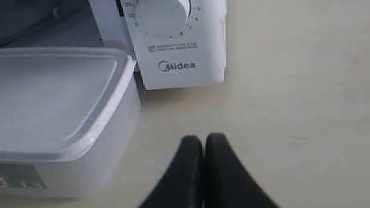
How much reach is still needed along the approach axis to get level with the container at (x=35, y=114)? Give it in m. 0.184 m
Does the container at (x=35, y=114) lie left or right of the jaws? left
